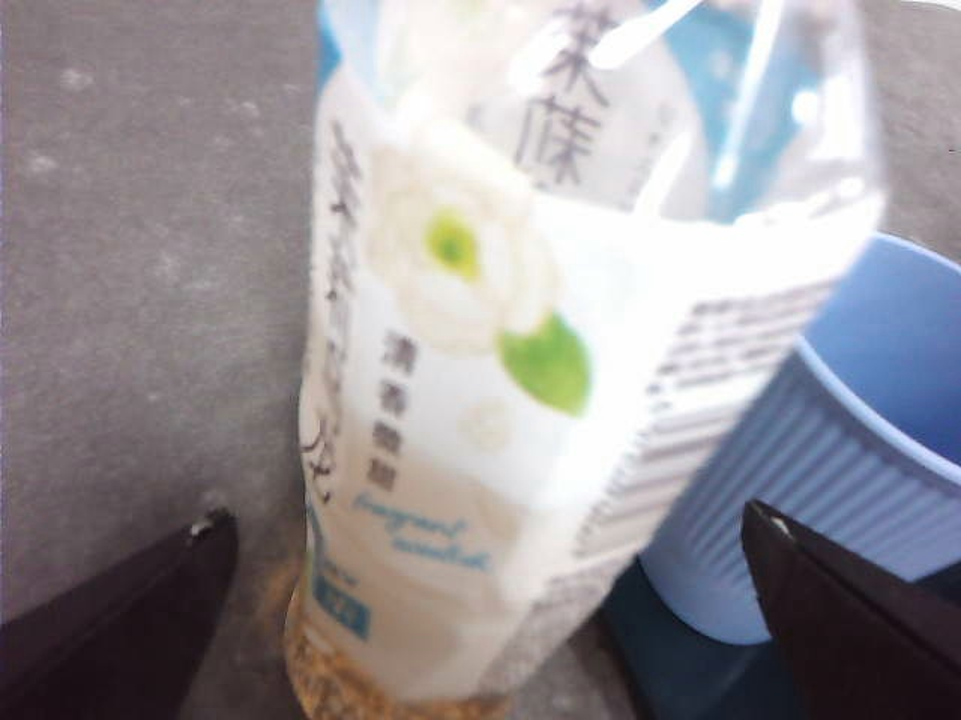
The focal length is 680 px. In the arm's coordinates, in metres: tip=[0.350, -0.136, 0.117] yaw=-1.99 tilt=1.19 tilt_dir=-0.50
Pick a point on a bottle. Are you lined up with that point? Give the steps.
Bottle: pixel (496, 375)
Going straight down, the gripper lands at: (432, 714)
Offset right in the image ≈ -0.012 m (measured in the arm's xy plane; from this camera angle, the point appears right of the landing spot)
Offset up in the image ≈ -0.021 m (measured in the arm's xy plane; from this camera angle, the point appears above the landing spot)
Image right, in the arm's axes = (cos(yaw), sin(yaw)) = (cos(-1.99), sin(-1.99)) = (-0.407, -0.913)
Image up, in the arm's axes = (-sin(yaw), cos(yaw)) = (0.913, -0.407)
Move = offset right · image right + offset up · image up = -0.012 · (-0.407, -0.913) + (-0.021) · (0.913, -0.407) = (-0.014, 0.020) m
Goal = tip + move = (0.350, -0.136) + (-0.014, 0.020) = (0.336, -0.116) m
Distance to move = √((-0.014)² + 0.020²) = 0.024 m
Lined up (within 0.02 m)? 0.024 ≥ 0.02, so no
